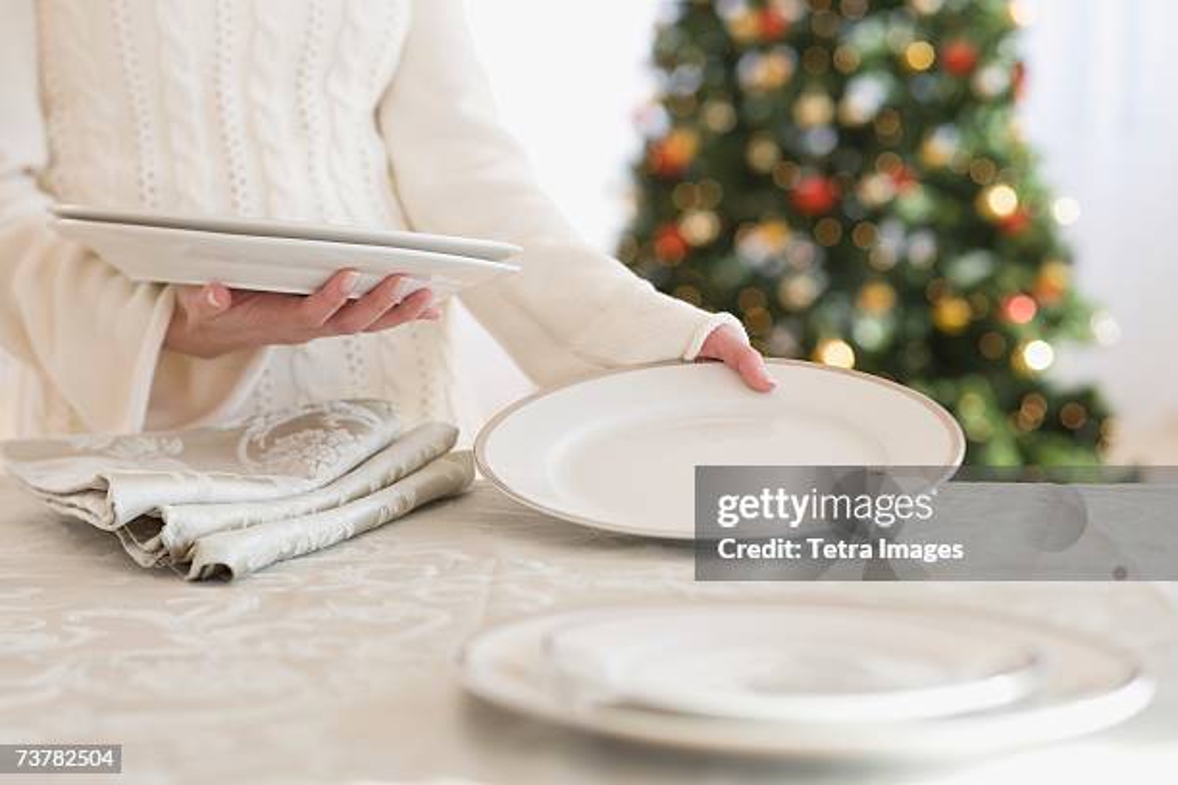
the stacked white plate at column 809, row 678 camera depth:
94.6 cm.
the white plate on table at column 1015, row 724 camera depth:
87.3 cm.
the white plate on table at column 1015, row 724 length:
26.2 cm.
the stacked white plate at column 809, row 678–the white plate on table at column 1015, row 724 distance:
10.2 cm.
